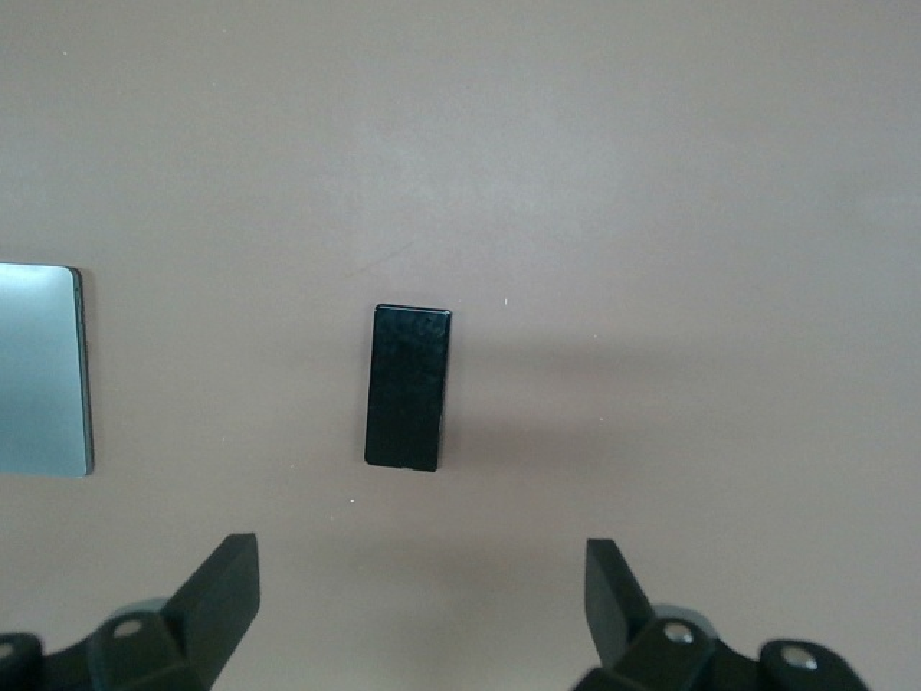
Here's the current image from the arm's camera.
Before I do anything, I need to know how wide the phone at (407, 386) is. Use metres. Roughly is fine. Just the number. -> 0.07
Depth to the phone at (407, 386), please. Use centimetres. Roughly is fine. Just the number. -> 53
